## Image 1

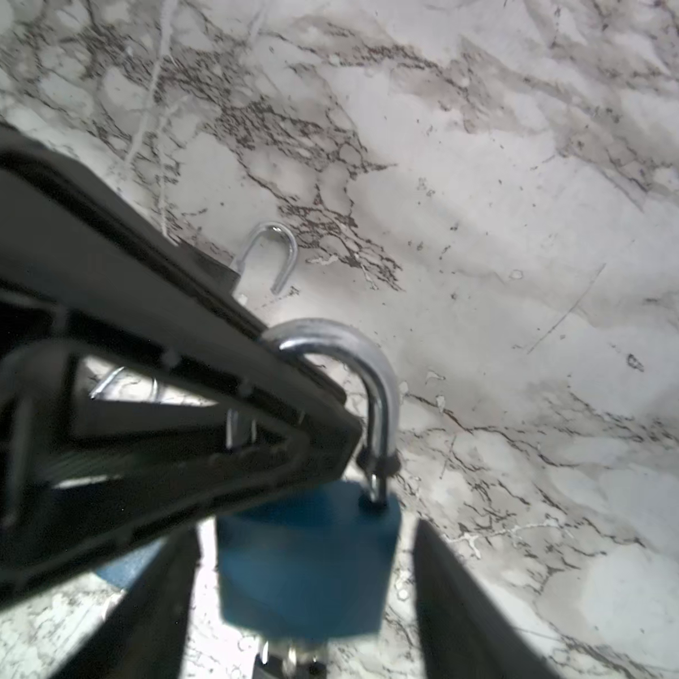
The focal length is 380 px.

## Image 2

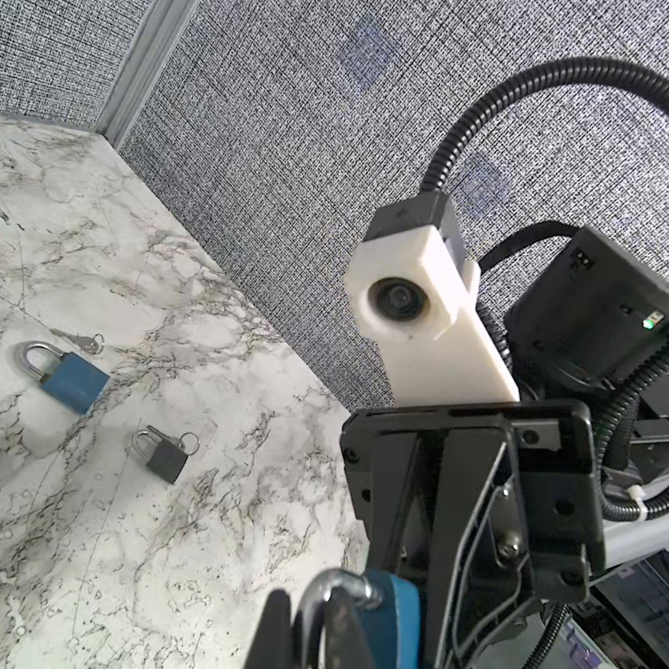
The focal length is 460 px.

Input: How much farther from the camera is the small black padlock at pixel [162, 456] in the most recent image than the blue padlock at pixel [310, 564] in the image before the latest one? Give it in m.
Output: 0.324 m.
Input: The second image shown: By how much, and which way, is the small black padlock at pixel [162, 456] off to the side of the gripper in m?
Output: Left: 0.119 m.
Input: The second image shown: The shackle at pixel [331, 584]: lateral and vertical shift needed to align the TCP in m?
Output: Right: 0.007 m, up: 0.004 m.
